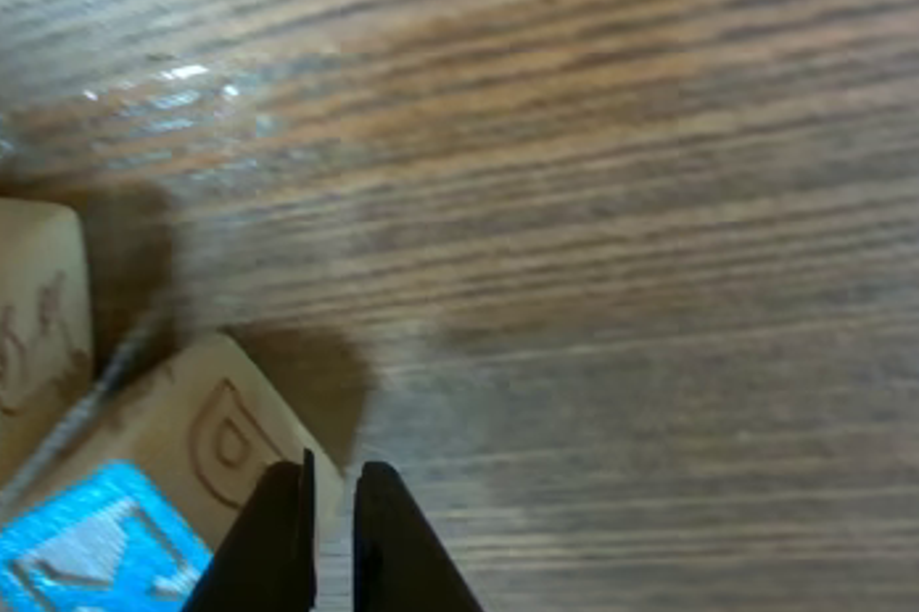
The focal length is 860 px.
Q: Horizontal and vertical move so the jaws point at the blue cube at (101,565)?
A: 0.026 m left, then 0.010 m down
